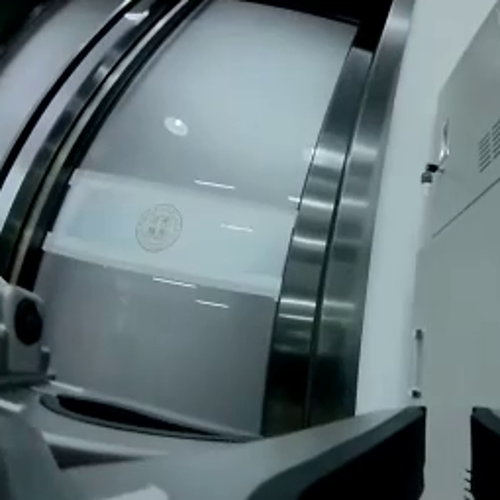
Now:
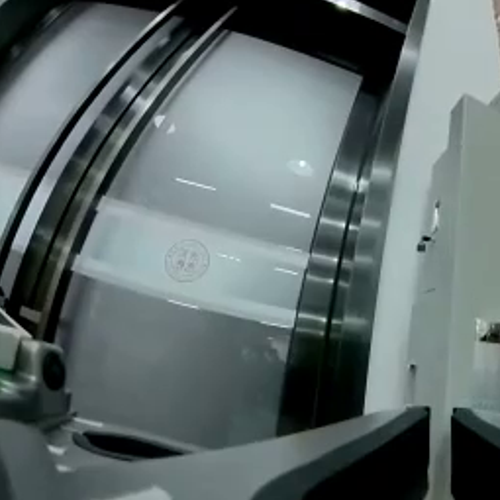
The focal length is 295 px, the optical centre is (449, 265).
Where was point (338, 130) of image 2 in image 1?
[330, 81]
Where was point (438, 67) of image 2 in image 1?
[438, 8]
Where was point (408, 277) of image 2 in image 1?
[412, 222]
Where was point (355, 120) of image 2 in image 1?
[350, 69]
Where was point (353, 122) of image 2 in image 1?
[348, 71]
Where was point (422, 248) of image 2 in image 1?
[426, 180]
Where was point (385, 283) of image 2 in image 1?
[381, 230]
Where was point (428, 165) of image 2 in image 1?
[432, 98]
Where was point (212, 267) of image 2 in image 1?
[185, 233]
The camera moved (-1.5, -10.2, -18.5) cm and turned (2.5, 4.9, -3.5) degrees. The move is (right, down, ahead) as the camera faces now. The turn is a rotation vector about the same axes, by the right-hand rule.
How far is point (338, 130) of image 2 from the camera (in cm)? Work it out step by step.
In image 1: (330, 81)
Lens distortion: too large to triangulate
Estimated depth ≈ 107.1 cm
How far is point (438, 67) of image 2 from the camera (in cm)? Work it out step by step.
In image 1: (438, 8)
Lens distortion: too large to triangulate
Estimated depth ≈ 119.8 cm
